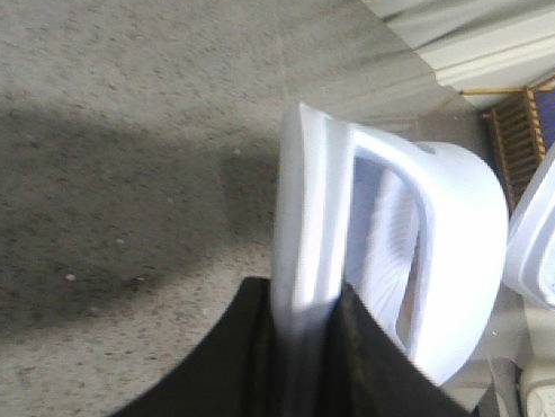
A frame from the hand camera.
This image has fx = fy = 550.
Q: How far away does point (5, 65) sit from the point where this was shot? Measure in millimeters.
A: Around 277 mm
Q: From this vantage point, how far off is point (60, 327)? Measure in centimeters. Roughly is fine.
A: Around 28 cm
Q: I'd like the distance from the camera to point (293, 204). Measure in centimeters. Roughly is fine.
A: Around 11 cm
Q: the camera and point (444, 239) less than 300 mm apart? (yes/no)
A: Yes
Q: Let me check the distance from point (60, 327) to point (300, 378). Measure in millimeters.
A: Around 201 mm
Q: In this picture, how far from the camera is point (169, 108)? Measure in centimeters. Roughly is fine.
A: Around 38 cm
